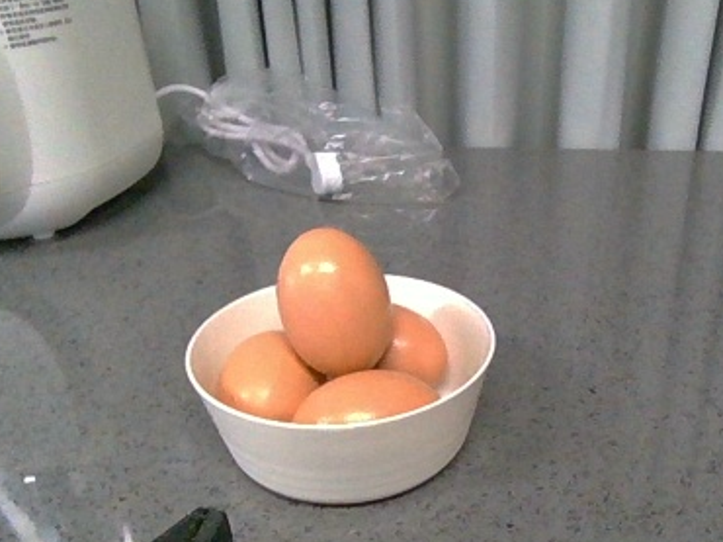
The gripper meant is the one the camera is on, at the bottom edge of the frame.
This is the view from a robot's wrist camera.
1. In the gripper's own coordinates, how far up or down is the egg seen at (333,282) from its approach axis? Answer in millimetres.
50 millimetres down
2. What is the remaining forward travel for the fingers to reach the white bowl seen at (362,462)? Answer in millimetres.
approx. 142 millimetres
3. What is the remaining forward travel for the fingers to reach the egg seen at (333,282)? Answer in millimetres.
approx. 187 millimetres
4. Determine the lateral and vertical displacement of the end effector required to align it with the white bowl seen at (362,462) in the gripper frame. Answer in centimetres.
4.6 centimetres left / 9.8 centimetres down
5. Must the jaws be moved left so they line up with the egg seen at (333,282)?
yes
